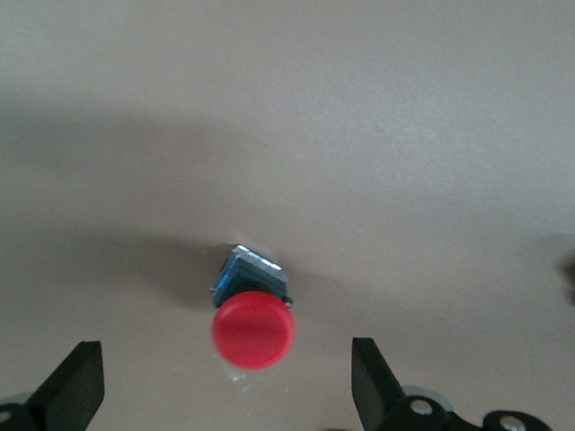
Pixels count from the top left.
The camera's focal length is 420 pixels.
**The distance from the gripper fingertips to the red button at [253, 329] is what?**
Approximately 3.0 centimeters.

